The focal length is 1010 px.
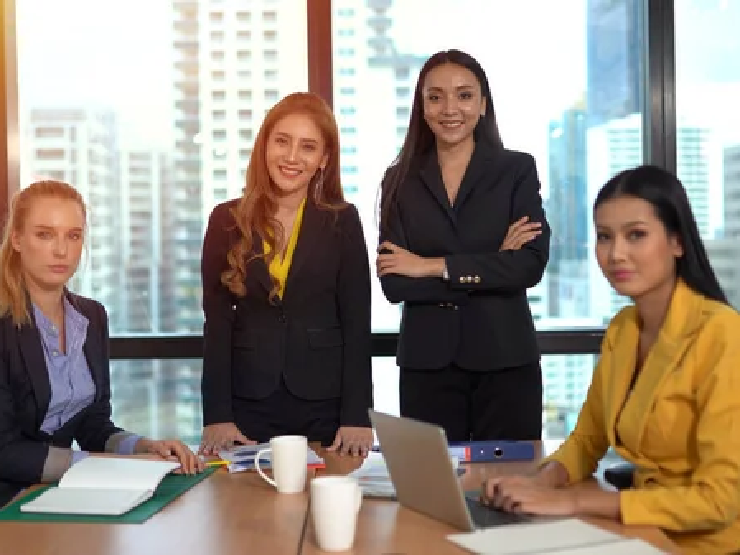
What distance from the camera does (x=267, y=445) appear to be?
2.39 meters

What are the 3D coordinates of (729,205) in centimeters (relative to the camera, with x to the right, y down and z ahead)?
(144, -29, 412)

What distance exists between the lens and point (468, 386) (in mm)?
3012

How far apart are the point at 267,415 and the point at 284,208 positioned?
60 cm

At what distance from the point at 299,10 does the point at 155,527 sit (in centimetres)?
273

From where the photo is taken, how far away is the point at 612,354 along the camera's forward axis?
216 centimetres

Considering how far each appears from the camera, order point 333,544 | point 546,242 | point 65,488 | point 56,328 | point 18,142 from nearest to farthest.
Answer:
point 333,544 < point 65,488 < point 56,328 < point 546,242 < point 18,142

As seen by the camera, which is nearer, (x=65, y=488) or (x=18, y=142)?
(x=65, y=488)

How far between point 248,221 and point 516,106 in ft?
5.25

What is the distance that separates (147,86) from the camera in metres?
4.04

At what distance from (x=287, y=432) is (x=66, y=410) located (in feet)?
2.04

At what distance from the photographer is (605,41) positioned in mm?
4087

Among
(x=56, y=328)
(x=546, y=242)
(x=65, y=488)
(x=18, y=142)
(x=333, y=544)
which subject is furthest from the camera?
(x=18, y=142)

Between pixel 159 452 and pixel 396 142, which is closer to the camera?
pixel 159 452

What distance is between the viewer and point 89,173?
4.04 m

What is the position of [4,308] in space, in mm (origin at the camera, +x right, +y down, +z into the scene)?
(-900, 77, 2454)

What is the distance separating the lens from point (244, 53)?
4.04 m

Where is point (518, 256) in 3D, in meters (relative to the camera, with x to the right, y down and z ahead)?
(0.43, -0.06, 2.97)

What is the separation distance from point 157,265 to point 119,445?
1644 mm

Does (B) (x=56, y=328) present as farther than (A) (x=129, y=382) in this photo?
No

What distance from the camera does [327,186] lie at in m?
3.01

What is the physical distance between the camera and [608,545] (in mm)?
1609

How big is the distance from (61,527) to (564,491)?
903mm
